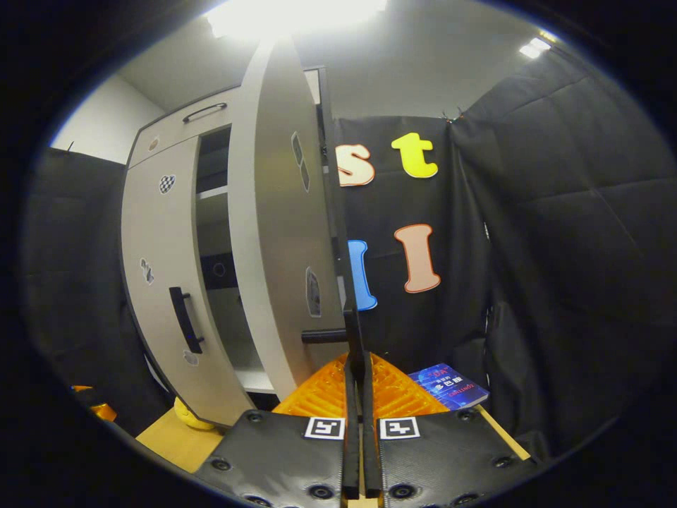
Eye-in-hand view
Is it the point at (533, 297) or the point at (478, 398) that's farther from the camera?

the point at (533, 297)

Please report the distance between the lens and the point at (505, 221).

roughly 68.7 cm

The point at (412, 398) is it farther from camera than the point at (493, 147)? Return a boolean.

false

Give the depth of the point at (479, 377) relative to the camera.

roughly 78.2 cm

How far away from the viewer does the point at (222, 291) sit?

roughly 59.9 cm

